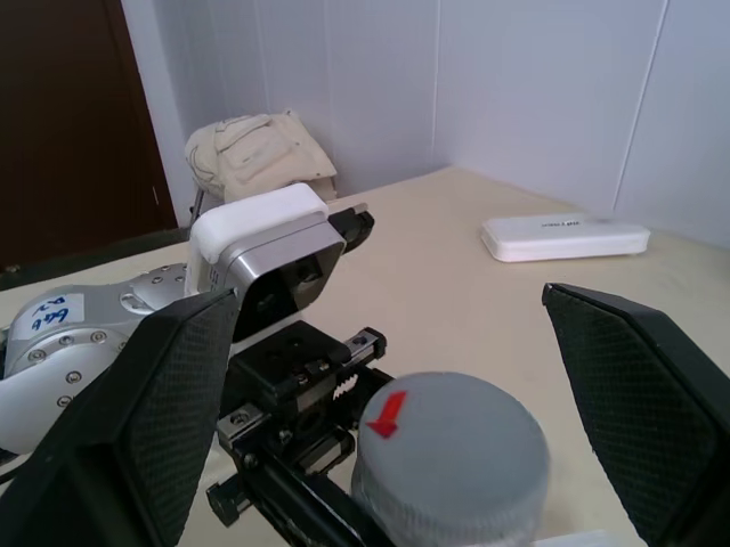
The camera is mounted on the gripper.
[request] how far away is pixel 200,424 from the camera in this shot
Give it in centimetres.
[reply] Approximately 7.9 cm.
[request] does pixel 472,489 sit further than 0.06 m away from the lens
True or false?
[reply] true
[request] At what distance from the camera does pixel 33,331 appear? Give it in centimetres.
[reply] I'd say 19.0 cm.
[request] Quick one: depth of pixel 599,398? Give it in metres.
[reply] Looks like 0.081 m.
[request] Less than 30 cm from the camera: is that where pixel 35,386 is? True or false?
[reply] true
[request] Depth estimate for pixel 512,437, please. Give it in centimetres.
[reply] The camera is 11.6 cm from pixel 512,437.
